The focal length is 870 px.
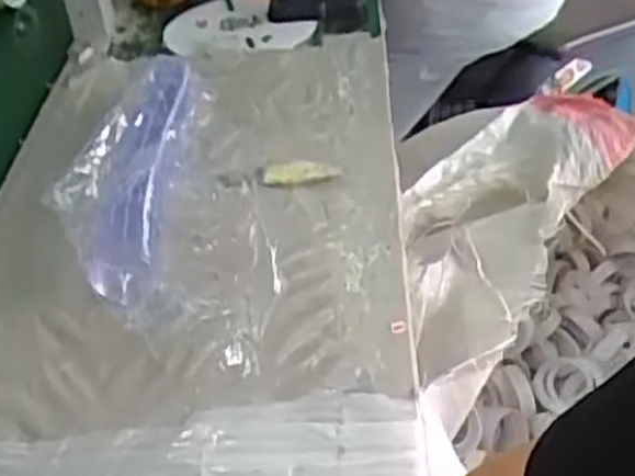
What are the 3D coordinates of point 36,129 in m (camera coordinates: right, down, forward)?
(-0.210, -0.081, 0.651)

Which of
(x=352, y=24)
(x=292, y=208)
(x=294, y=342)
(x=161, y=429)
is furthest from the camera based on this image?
(x=352, y=24)

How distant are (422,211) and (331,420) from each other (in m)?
0.27

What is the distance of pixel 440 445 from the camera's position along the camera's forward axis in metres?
0.67

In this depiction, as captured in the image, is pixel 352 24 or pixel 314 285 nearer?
pixel 314 285

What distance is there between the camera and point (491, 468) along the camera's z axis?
38.6 cm

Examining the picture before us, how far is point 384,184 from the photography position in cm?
67.3

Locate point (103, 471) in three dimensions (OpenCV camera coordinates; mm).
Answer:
(-117, 128, 477)

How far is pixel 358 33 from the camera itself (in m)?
0.68

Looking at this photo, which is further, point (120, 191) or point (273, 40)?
point (273, 40)

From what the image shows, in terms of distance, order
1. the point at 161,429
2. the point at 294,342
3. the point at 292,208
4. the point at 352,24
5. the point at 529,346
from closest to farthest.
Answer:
the point at 161,429, the point at 294,342, the point at 292,208, the point at 352,24, the point at 529,346

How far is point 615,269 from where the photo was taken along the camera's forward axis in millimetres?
890

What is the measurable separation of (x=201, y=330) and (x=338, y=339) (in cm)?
8.7

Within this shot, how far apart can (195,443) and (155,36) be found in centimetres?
35.8

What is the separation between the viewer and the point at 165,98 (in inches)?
24.01

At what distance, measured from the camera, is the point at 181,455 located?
0.49 m

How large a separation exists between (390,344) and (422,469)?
10.2 centimetres

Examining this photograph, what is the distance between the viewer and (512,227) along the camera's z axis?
0.73 meters

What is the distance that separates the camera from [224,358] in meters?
0.53

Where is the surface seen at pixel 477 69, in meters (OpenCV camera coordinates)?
(0.217, -0.228, 1.179)

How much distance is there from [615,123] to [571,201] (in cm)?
7.2

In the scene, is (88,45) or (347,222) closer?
(347,222)

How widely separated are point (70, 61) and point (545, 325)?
0.50m
